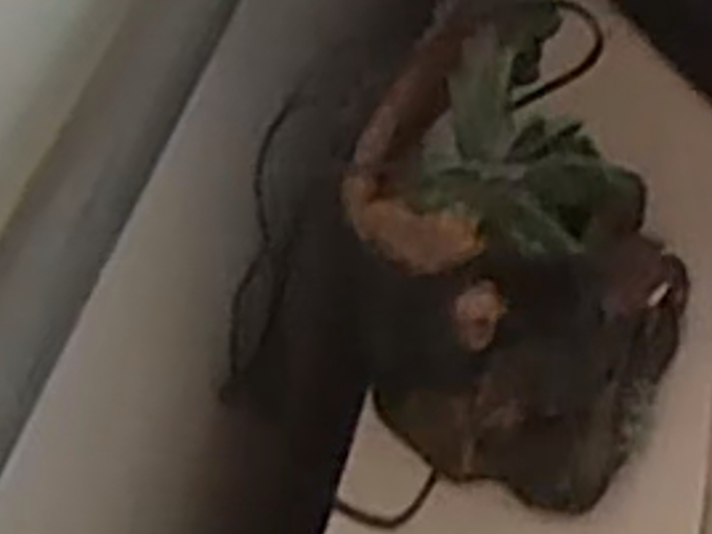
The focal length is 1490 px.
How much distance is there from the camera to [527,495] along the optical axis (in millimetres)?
755

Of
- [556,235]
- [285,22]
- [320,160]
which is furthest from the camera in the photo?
[285,22]

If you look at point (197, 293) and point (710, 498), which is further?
point (197, 293)

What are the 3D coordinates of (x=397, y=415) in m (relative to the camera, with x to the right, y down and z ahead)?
(0.022, 0.079, 0.796)

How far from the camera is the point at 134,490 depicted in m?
0.890

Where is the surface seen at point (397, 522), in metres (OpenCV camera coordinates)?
(0.021, 0.130, 0.762)

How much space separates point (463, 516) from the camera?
755 millimetres

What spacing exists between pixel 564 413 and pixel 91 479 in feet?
0.974

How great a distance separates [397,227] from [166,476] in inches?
11.97

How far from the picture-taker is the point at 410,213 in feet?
2.154

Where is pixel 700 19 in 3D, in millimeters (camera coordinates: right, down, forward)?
(213, -154, 908)

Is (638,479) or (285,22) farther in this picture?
(285,22)

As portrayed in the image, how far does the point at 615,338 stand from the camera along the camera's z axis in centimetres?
72.5

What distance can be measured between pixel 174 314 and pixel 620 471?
11.41 inches

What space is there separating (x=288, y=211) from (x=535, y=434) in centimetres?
16.8

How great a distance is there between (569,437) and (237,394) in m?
0.187

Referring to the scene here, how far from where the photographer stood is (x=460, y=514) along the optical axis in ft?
2.481

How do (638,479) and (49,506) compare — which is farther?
(49,506)

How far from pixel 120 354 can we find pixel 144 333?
1.8 centimetres

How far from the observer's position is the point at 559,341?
739mm

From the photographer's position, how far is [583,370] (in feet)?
2.420

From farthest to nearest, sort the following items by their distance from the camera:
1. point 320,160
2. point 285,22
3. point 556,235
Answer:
point 285,22, point 320,160, point 556,235

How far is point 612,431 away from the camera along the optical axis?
745 millimetres
